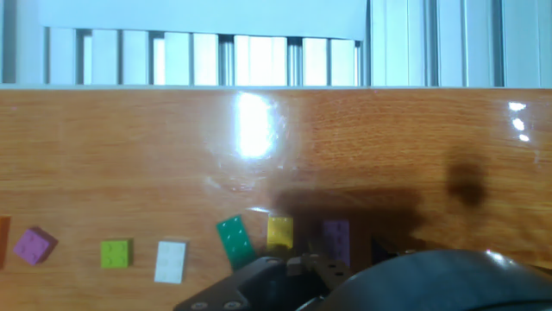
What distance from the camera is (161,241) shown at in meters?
0.248

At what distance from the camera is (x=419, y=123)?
0.259 m

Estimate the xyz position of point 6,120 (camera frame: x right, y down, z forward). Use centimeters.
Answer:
(-17.4, -2.3, 24.7)

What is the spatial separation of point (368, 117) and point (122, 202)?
0.168m

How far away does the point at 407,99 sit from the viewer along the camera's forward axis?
259 mm

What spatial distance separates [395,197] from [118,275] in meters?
0.183

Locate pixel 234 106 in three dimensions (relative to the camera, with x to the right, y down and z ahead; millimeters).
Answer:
(-31, -33, 254)

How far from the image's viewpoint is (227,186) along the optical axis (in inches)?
9.89

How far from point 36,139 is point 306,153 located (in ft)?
0.563

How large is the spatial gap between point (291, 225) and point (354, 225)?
0.043 metres

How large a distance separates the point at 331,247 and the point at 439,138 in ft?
0.331

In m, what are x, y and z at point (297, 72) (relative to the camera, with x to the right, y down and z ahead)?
(0.011, -0.057, 0.264)

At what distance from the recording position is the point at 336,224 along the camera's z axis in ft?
0.810

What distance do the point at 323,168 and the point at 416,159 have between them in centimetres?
6.1

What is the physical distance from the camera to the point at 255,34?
10.21 inches

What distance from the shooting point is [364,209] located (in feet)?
0.833

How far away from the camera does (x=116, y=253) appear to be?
0.780 feet

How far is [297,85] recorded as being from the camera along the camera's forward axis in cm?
25.9
